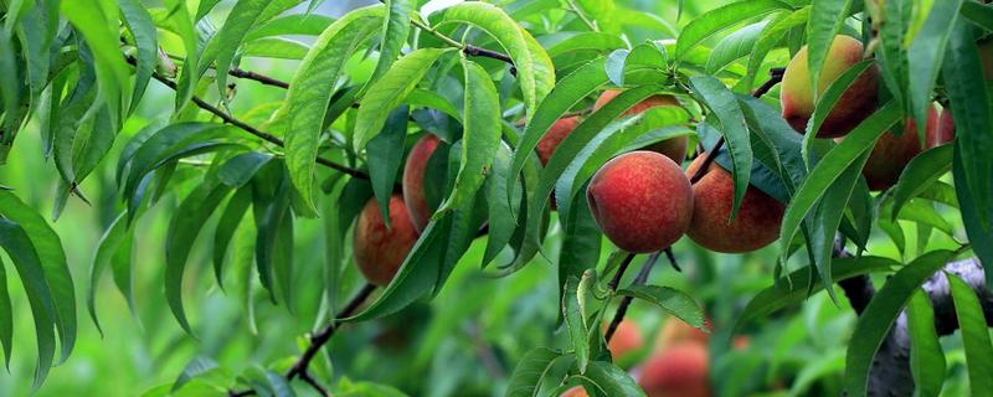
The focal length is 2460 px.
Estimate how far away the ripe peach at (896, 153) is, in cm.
151.7
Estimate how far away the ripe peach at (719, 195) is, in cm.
153.6
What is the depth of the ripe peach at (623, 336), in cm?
333.2
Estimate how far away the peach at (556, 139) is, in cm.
163.9
